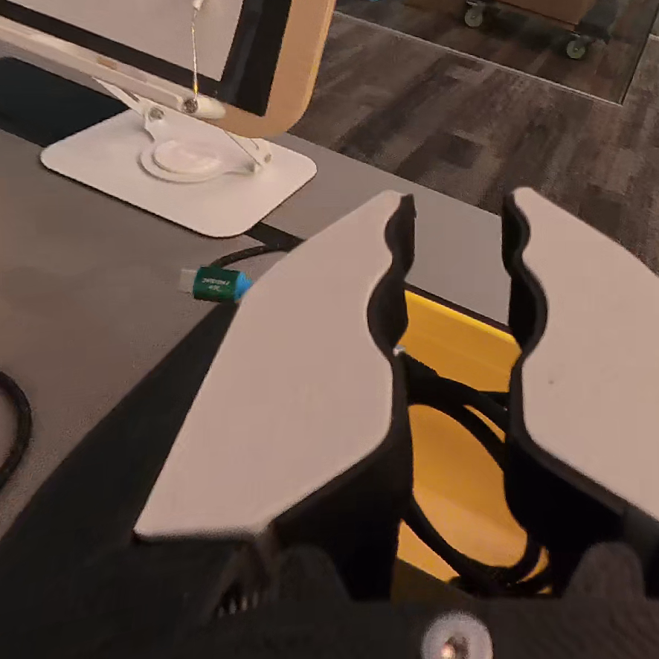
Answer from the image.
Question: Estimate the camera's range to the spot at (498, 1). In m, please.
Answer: 2.757

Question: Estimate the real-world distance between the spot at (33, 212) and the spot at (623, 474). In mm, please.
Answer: 606

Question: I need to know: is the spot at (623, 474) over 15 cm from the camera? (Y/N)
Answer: N

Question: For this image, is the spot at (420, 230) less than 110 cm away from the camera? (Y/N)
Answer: Y

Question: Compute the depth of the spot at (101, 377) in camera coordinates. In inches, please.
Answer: 18.6

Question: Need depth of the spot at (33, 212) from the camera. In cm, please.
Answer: 58.8

